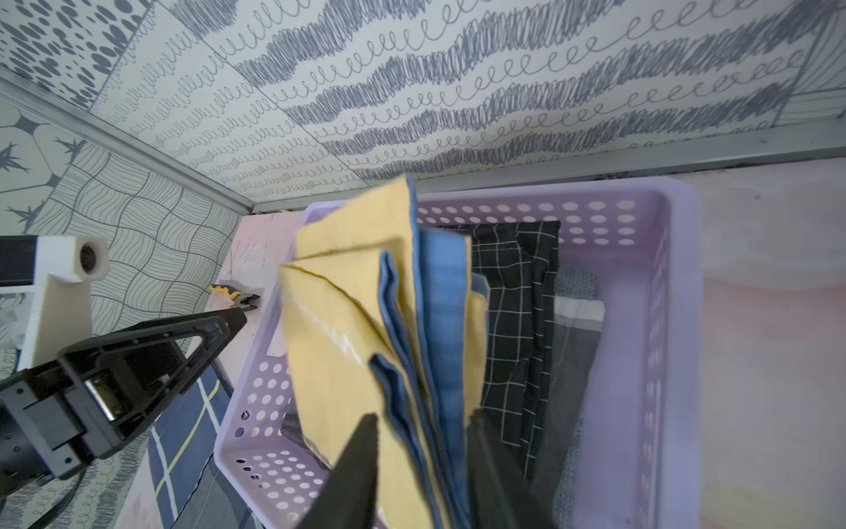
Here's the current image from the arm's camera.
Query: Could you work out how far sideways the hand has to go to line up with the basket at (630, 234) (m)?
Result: Right by 0.138 m
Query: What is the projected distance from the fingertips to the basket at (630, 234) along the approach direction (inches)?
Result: 4.7 in
